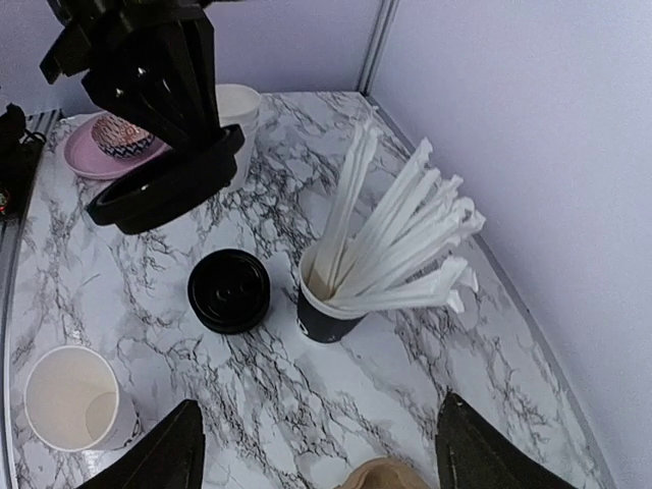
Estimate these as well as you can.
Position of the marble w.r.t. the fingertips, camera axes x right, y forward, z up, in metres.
[-0.022, 0.250, -0.126]
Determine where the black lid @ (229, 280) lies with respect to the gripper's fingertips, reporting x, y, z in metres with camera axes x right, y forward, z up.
[-0.100, 0.292, 0.009]
